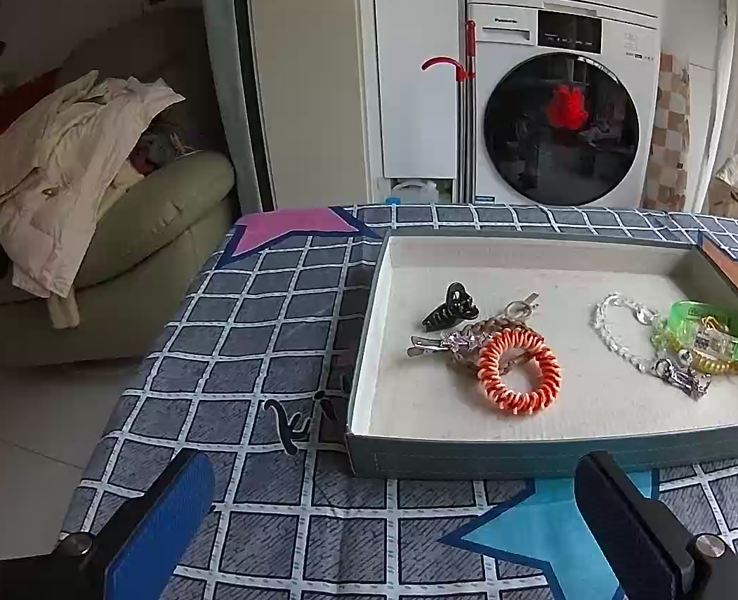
Guess how far point x=671, y=209 is from the lens. Measure in inches. A rough figure will do. 48
What is the depth value of point x=109, y=63, in inches? A rough figure will do. 45
Point x=208, y=568 is how far from the camera, in inches? A rough figure will do. 7
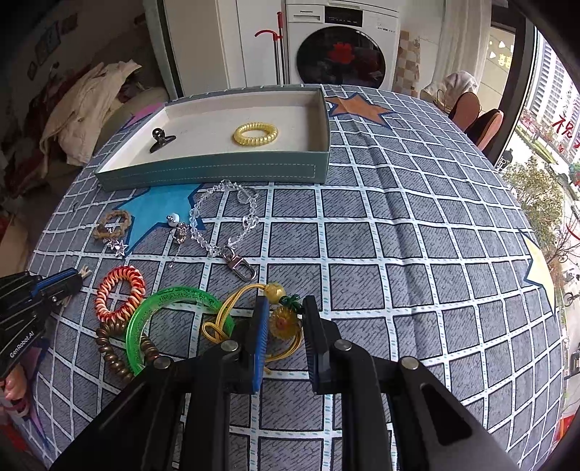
Guess how far point x=473, y=227 is from the lens. Measure in inches. A rough figure will do. 7
What is the depth value of point x=131, y=187, in inches? A rough figure will do. 9
Point x=144, y=180 is how far from the camera, in inches? A rough figure will do. 8
